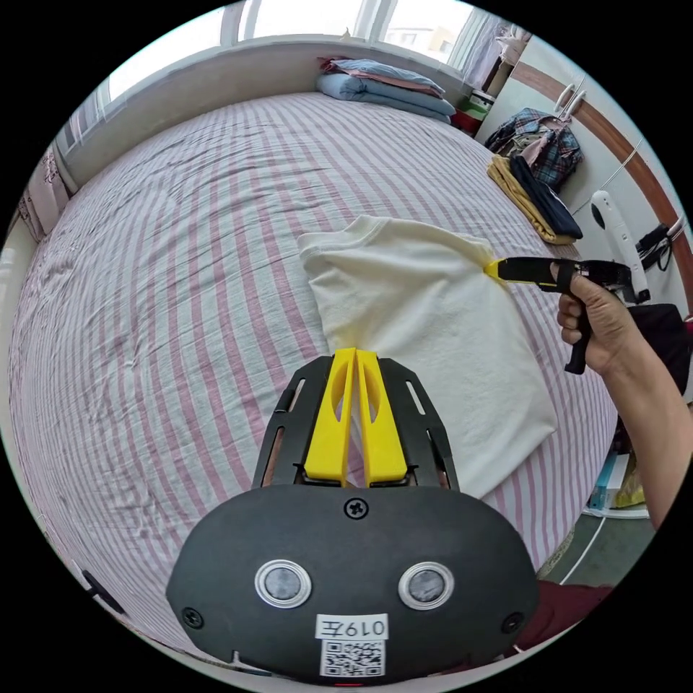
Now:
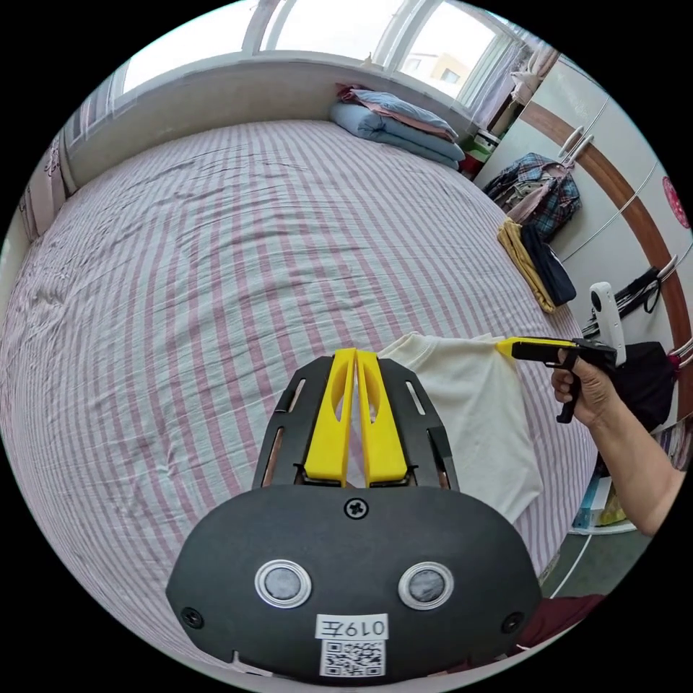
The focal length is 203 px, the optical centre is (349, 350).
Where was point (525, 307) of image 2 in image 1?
[520, 231]
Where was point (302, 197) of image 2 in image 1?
[274, 144]
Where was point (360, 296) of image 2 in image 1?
[317, 200]
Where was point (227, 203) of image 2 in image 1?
[210, 159]
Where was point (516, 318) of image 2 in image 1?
[508, 237]
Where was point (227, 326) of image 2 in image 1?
[197, 236]
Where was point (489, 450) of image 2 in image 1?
[477, 350]
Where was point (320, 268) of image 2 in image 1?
[282, 185]
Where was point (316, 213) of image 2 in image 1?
[286, 152]
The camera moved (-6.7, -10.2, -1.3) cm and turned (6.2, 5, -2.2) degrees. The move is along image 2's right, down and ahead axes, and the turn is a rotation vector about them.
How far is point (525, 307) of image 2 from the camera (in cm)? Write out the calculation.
Same point in image 1: (520, 231)
Lens distortion: too large to triangulate
Depth by eye ≈ 35.8 cm
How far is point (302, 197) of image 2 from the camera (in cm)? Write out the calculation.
Same point in image 1: (274, 144)
Lens distortion: too large to triangulate
Depth by eye ≈ 28.3 cm
